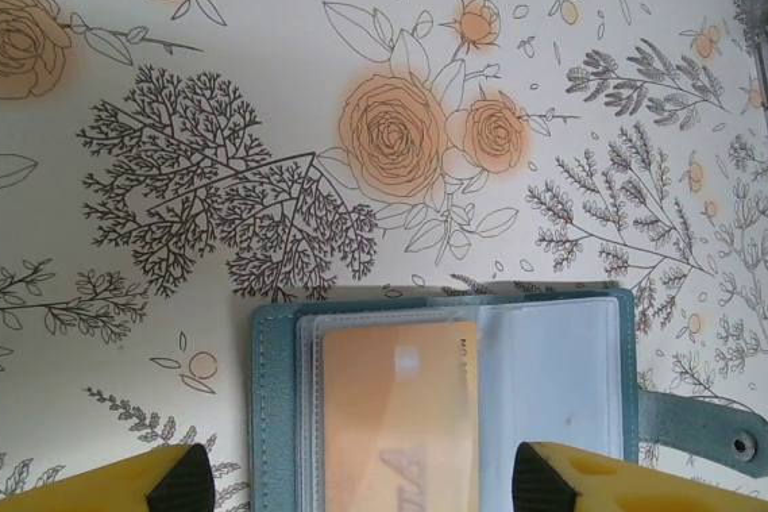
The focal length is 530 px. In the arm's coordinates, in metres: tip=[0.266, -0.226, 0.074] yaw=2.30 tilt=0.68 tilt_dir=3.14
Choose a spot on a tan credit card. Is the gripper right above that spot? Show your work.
Tan credit card: at (398, 382)
Where the gripper would land: (265, 410)
Offset right in the picture ≈ 0.039 m
Offset up in the picture ≈ 0.004 m
Picture right, in the arm's axes = (cos(yaw), sin(yaw)) = (cos(2.30), sin(2.30)) = (-0.666, 0.746)
Picture up, in the arm's axes = (-sin(yaw), cos(yaw)) = (-0.746, -0.666)
Move = offset right × picture right + offset up × picture up = 0.039 × (-0.666, 0.746) + 0.004 × (-0.746, -0.666) = (-0.029, 0.026) m
Goal = tip + move = (0.266, -0.226) + (-0.029, 0.026) = (0.237, -0.200) m
Distance to move = √((-0.029)² + 0.026²) = 0.039 m
Lined up (within 0.02 m)? 0.039 ≥ 0.02, so no
